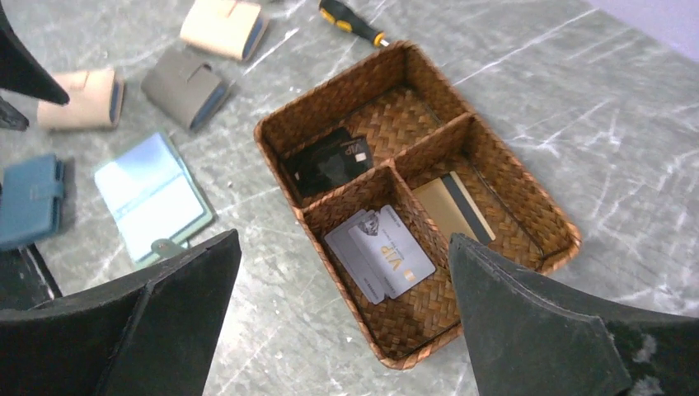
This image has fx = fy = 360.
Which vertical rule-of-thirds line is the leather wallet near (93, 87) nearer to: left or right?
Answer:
left
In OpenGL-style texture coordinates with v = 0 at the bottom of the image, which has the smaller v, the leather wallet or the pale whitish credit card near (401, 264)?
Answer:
the pale whitish credit card
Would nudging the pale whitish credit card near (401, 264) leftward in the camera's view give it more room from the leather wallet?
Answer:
no
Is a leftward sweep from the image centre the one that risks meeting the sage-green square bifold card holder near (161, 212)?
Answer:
yes
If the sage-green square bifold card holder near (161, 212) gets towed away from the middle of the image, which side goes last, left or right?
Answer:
right
